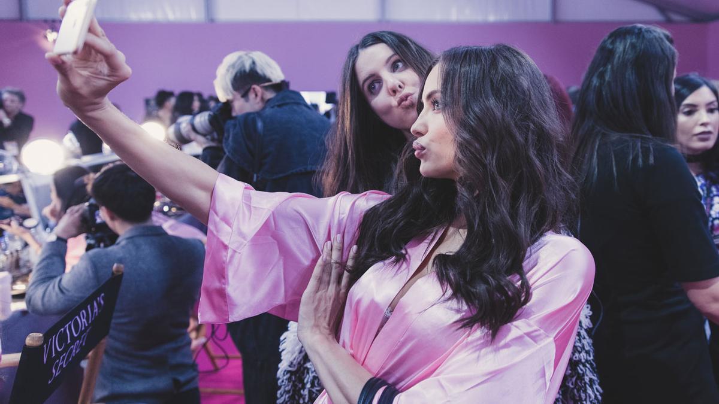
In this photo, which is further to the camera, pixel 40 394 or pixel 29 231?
pixel 29 231

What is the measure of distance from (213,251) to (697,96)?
5.58 ft

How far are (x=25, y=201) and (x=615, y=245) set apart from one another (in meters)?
2.57

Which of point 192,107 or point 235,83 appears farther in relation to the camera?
point 192,107

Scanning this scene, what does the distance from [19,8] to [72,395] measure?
30.8 ft

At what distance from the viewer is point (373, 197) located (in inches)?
50.4

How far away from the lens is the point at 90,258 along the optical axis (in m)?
2.02

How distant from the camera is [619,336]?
1.54 m

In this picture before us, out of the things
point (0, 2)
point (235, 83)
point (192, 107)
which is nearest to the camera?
point (235, 83)

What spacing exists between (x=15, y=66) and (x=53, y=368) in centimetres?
919

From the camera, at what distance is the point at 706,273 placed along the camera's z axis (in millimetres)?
1396

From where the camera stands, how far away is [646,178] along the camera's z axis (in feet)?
4.76

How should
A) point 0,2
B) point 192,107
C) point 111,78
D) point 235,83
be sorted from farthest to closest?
point 0,2 > point 192,107 > point 235,83 > point 111,78

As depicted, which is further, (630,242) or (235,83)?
(235,83)

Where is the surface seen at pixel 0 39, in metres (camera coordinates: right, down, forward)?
(-5.07, -2.30, 9.34)

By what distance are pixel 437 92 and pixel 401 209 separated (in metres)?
0.24

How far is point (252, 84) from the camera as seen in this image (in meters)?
2.34

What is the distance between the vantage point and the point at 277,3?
10.2 m

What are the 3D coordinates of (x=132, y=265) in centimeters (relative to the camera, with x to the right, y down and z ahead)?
(-71, 20, 205)

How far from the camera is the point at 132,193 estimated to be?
2.16 m

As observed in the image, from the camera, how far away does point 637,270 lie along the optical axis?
151 centimetres

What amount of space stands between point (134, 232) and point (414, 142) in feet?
4.44

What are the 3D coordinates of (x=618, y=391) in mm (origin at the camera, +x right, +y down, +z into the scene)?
(611, 448, 1557)
